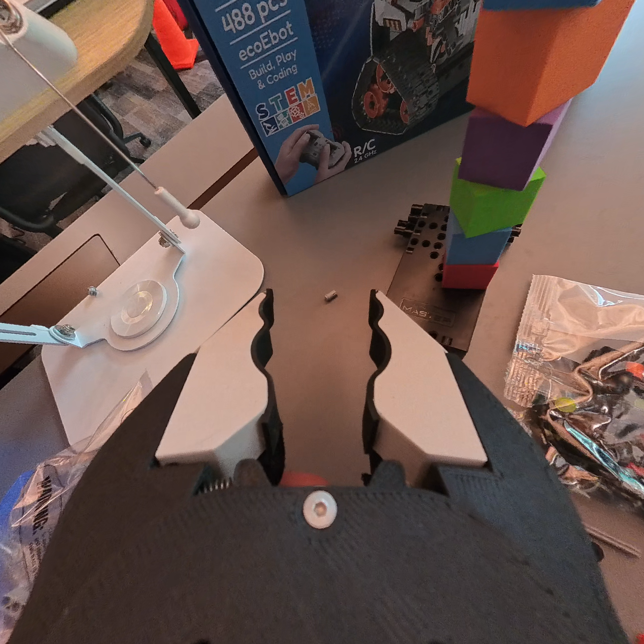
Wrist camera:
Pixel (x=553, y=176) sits 21cm from the camera.
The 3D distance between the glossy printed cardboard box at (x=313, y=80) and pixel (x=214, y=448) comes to 25cm.
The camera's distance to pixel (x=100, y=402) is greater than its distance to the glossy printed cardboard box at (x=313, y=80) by 4cm.
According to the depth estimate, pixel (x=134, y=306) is 26cm from the camera.
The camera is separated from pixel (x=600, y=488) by 13cm.
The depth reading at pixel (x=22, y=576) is 17cm.
